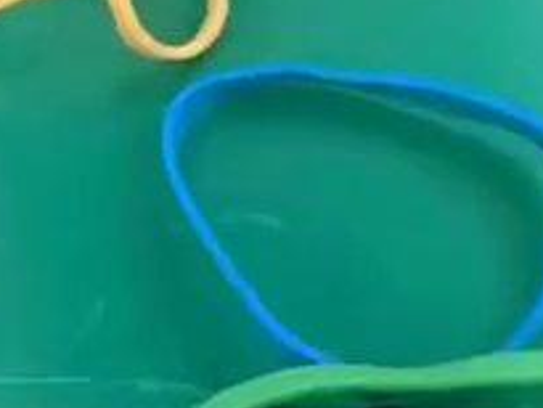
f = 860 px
What is the distance between the camera and pixel (120,125)?
14 cm

Pixel (181,35) is less than 8 cm from camera, true? Answer yes or no.
No

In this picture, how far from the camera is pixel (104,186)?
13 cm

How far into the scene is pixel (112,162), counting from the camera?
14 cm

Next, the distance between pixel (1,49) and pixel (120,125).
3 cm

How far away from the viewer does pixel (1,49) sit?
15 cm

For this image, determine the depth of pixel (409,221).
13 cm

